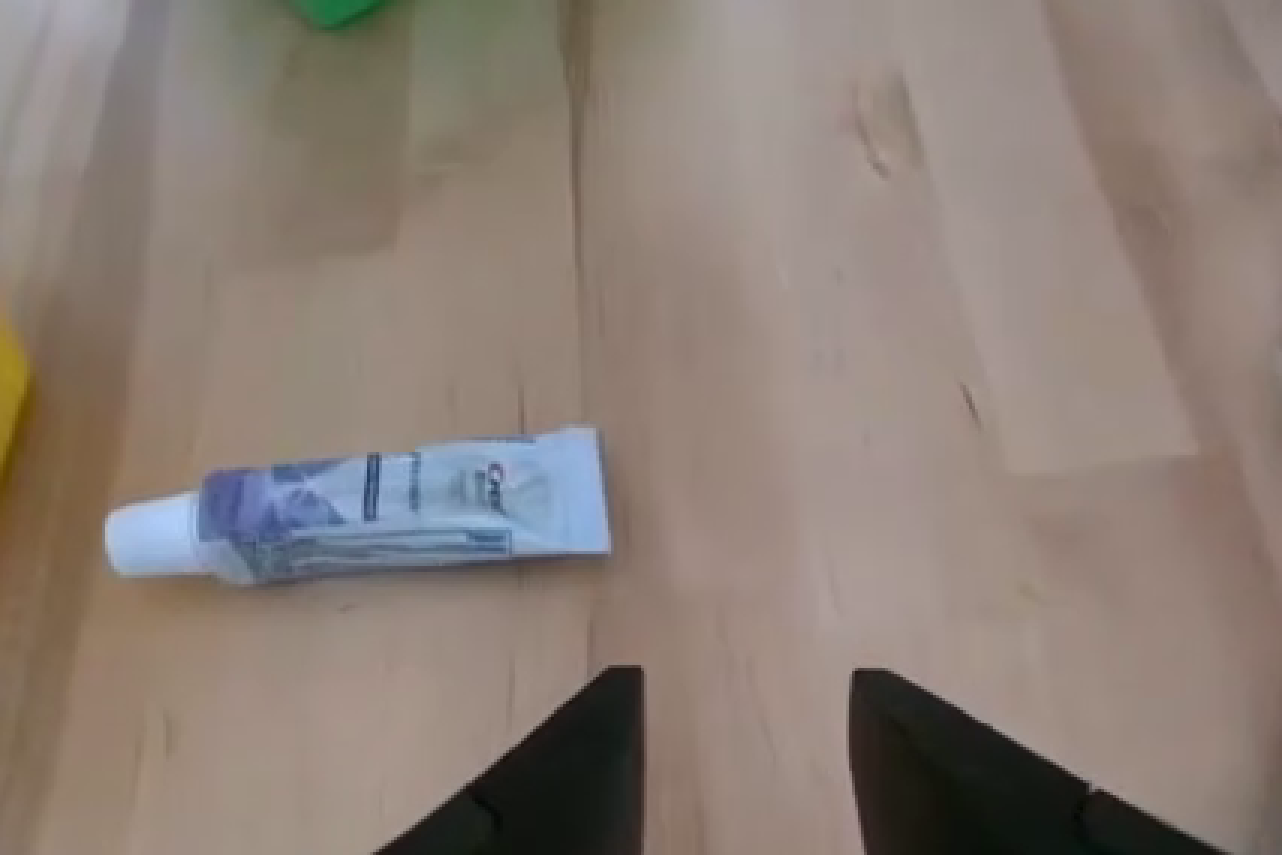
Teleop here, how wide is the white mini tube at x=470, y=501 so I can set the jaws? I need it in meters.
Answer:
It's about 0.023 m across.
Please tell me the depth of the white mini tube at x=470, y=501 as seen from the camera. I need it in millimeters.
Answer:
It's 199 mm away.
